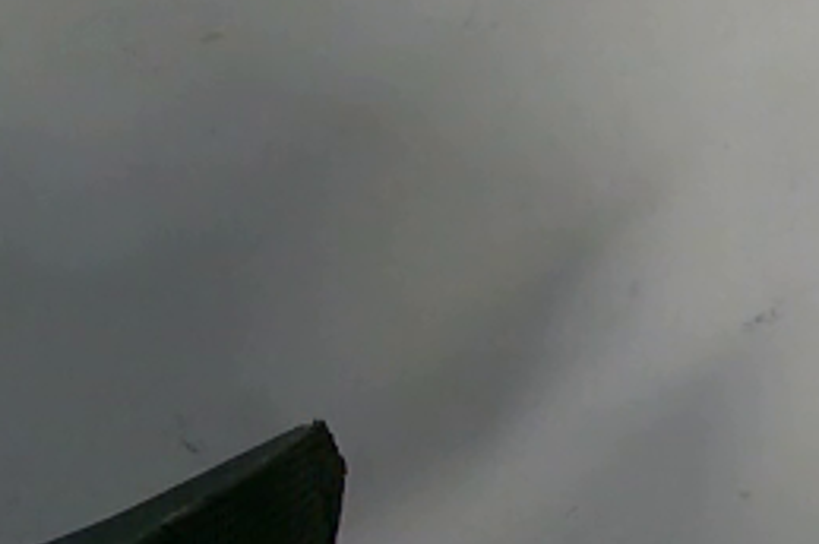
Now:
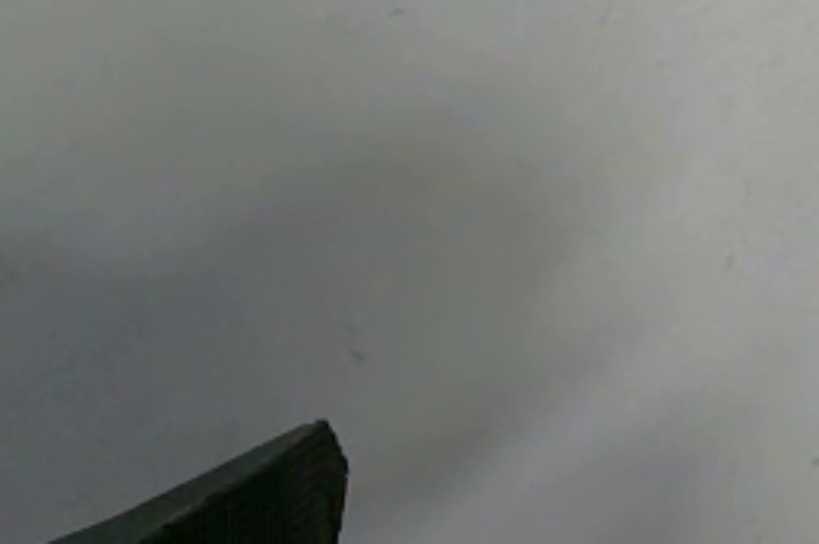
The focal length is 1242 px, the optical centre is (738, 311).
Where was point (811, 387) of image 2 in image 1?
[734, 416]
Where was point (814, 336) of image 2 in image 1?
[736, 359]
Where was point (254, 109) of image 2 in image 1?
[34, 175]
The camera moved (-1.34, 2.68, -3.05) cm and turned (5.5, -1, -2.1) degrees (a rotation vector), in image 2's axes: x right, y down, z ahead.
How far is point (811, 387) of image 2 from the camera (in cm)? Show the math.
Same point in image 1: (734, 416)
Lens distortion: small
With the camera's turn undone = (734, 416) rotated by (-5.5, 1, 2.1) degrees = (750, 538)
Disparity in y = 538 − 387 = 151 px
Pixels from centre = 538 − 311 = 227 px
Depth = (focal length × move down − pixels from centre × move ahead) ÷ disparity = (1242 × 2.68 − 227 × (-3.05)) ÷ 151 = (3328.56 − (-692.35)) ÷ 151 = 4020.91 ÷ 151 = 26.6 cm
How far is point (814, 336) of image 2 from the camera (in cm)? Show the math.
Same point in image 1: (736, 359)
Lens distortion: small
With the camera's turn undone = (736, 359) rotated by (-5.5, 1, 2.1) degrees = (754, 479)
Disparity in y = 479 − 336 = 143 px
Pixels from centre = 479 − 311 = 168 px
Depth = (focal length × move down − pixels from centre × move ahead) ÷ disparity = (1242 × 2.68 − 168 × (-3.05)) ÷ 143 = (3328.56 − (-512.4)) ÷ 143 = 3840.96 ÷ 143 = 26.9 cm
